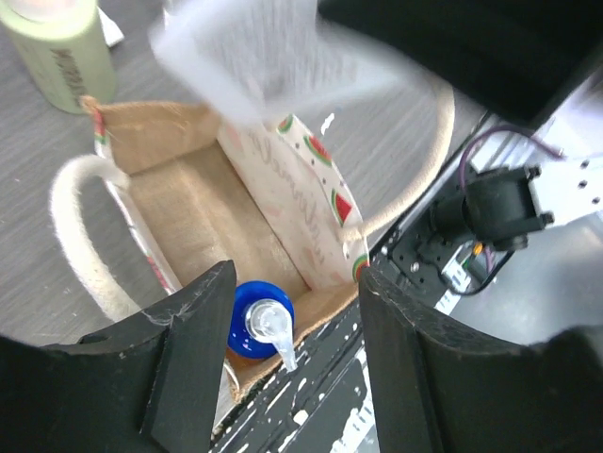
Seen from the camera, the blue pump bottle near column 256, row 319 lies at a depth of 0.23 m.
The depth of the bag near column 188, row 189 is 0.40 m.
The range from the camera to the surface at column 230, row 349 is 0.26 m.
